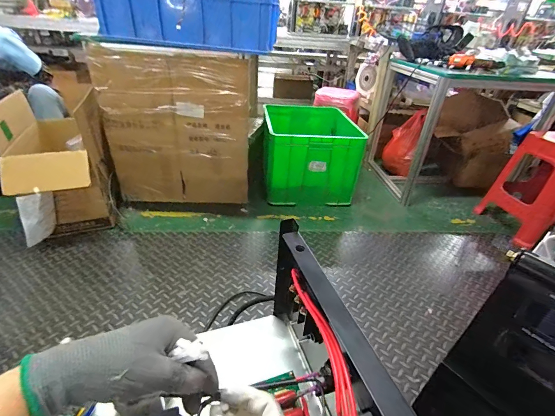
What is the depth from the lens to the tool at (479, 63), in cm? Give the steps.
Edge pixels: (447, 61), (504, 63)
Real size across the view ≈ 27.4 cm
Apparent size = √((504 - 447)² + (63 - 61)²) = 57 px
Focal length ≈ 290 px
Depth = focal length · real size / apparent size = 290 · 27.4 / 57 = 139.4 cm
